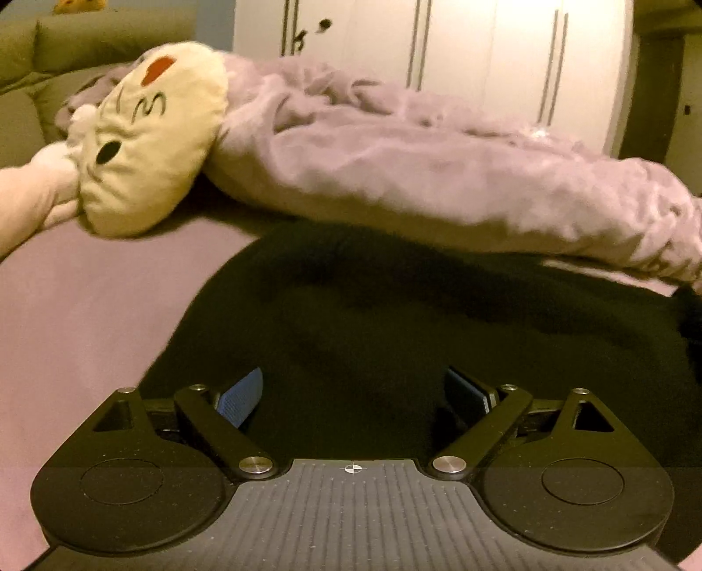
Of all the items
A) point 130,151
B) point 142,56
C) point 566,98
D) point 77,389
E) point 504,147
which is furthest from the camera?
point 566,98

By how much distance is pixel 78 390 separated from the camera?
16.5cm

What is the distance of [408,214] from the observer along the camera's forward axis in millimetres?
320

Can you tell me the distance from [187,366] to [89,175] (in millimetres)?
362

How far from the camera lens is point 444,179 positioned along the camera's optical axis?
325 mm

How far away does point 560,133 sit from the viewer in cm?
93.0

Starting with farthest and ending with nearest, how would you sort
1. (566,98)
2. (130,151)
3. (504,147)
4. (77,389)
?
(566,98) > (504,147) > (130,151) > (77,389)

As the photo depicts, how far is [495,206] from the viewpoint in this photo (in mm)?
321

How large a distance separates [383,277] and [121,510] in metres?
0.198

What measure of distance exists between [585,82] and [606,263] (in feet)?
5.867

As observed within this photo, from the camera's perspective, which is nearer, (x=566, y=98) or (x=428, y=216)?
(x=428, y=216)

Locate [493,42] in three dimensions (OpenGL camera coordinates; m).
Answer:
(0.798, 1.388, -1.324)

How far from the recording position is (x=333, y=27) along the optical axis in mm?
1489

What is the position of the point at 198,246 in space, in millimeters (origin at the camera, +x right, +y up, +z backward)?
(-163, 47, -323)

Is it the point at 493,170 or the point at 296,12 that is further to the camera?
the point at 296,12

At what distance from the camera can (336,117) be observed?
1.298 feet

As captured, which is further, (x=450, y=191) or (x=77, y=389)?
(x=450, y=191)

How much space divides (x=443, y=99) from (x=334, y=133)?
0.488m

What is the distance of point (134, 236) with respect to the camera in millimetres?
331

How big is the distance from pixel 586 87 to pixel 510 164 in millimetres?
1835

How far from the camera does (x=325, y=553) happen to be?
1.55 inches

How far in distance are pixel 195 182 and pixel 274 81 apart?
173 mm

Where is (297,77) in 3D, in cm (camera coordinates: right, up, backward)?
(-12.8, 50.6, -65.6)
